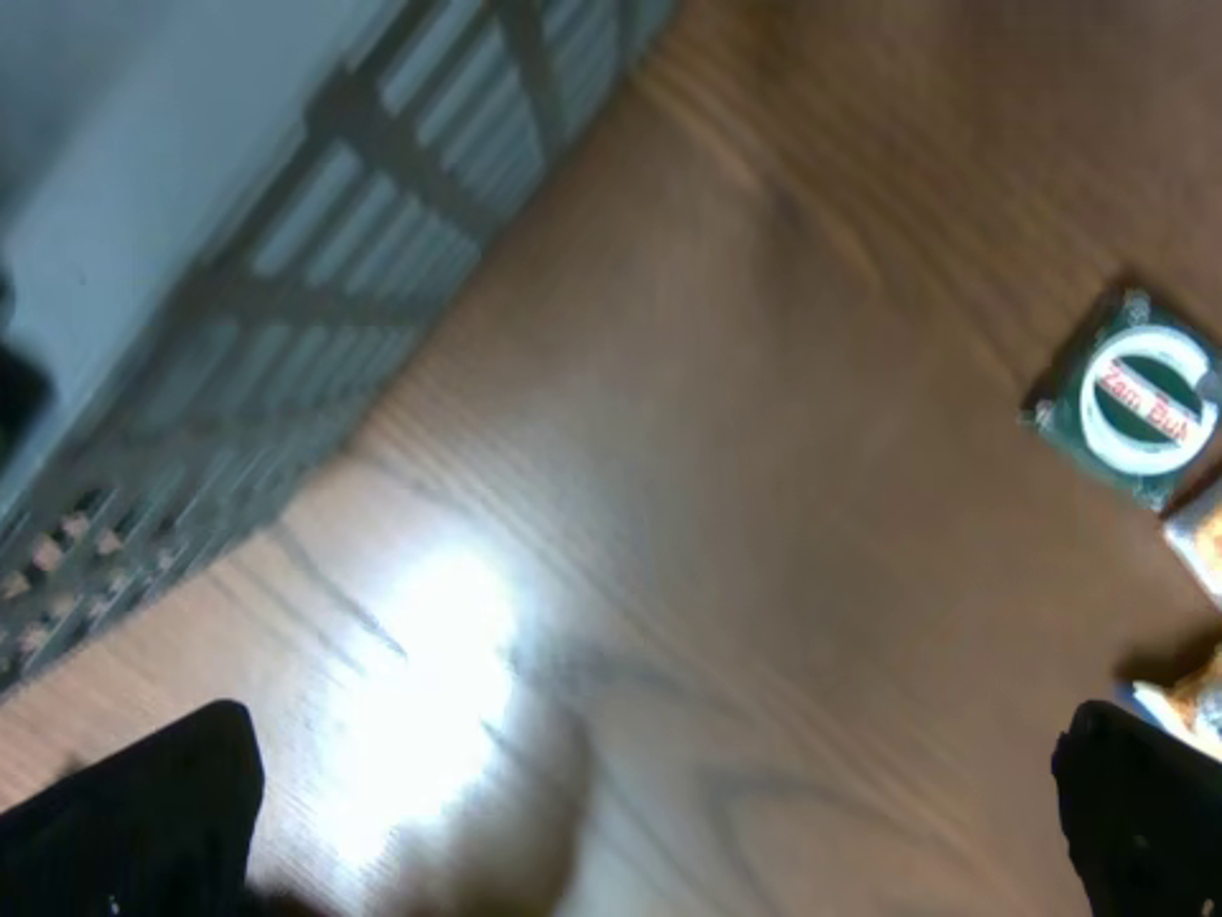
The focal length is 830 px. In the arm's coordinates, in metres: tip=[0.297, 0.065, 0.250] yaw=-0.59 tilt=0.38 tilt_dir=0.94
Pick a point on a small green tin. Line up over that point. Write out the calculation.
Small green tin: at (1139, 393)
Where the gripper would land: (635, 494)
Offset right in the image: about 0.199 m
Offset up in the image: about 0.046 m
Image right, in the arm's axes = (cos(yaw), sin(yaw)) = (cos(-0.59), sin(-0.59)) = (0.831, -0.556)
Image up, in the arm's axes = (-sin(yaw), cos(yaw)) = (0.556, 0.831)
Move = offset right * image right + offset up * image up = 0.199 * (0.831, -0.556) + 0.046 * (0.556, 0.831) = (0.191, -0.072) m
New position = tip + move = (0.297, 0.065) + (0.191, -0.072) = (0.488, -0.007) m
Distance to move = sqrt(0.191^2 + (-0.072)^2) = 0.204 m
Lined up already (within 0.02 m)? 0.204 >= 0.02, so no
